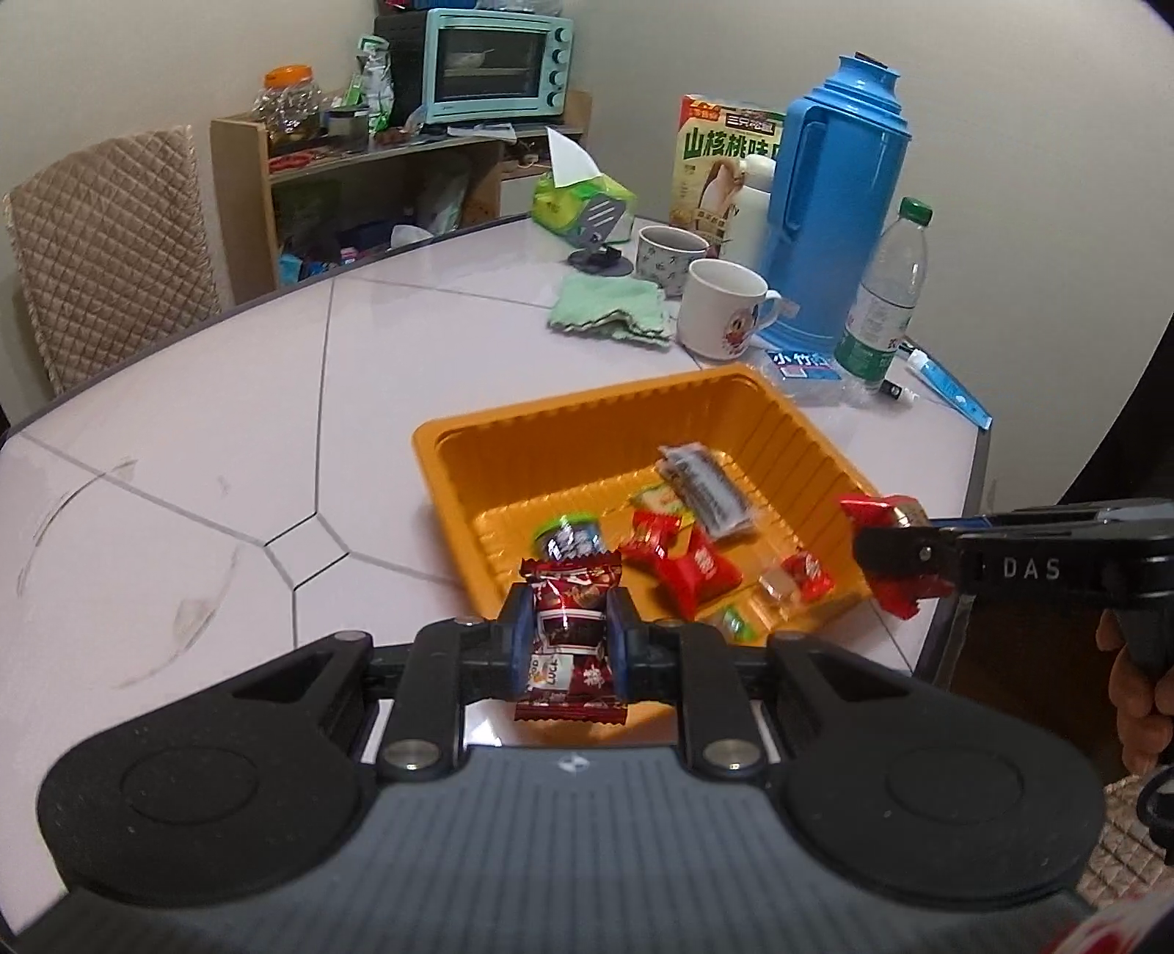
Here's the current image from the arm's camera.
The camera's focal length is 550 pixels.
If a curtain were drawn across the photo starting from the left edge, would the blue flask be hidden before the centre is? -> No
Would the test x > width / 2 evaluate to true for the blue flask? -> Yes
